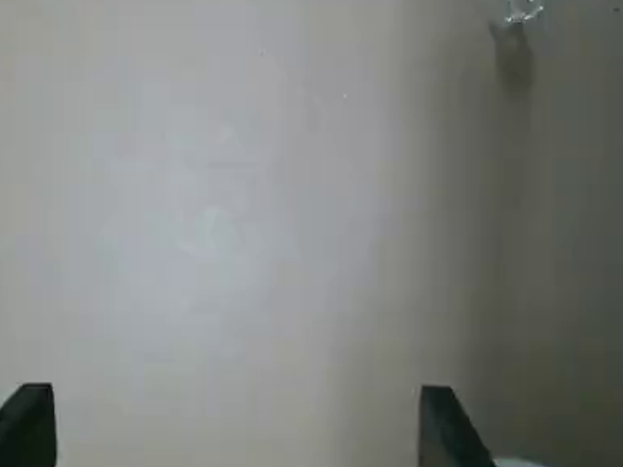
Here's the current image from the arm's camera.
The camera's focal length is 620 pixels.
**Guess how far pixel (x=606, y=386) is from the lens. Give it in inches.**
24.2 in

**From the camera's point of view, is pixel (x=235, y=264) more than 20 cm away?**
Yes

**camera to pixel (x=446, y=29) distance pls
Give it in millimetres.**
528 mm

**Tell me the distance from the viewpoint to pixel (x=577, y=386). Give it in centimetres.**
61.6 cm

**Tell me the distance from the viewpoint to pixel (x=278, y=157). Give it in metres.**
0.564 m

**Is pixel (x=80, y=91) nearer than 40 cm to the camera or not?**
No

